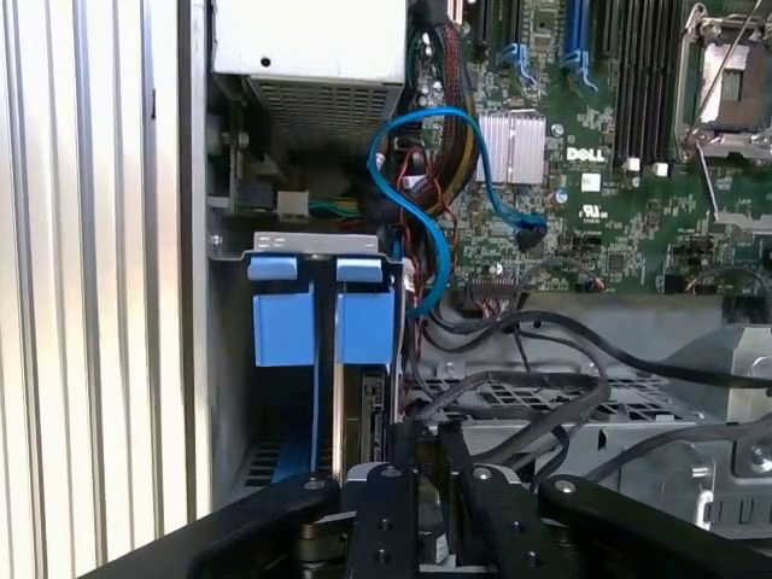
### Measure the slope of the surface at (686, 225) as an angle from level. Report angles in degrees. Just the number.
2

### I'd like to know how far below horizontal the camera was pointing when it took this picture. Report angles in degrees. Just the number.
82

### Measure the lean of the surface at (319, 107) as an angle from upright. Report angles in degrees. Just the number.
1

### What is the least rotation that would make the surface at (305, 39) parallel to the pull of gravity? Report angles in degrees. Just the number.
89

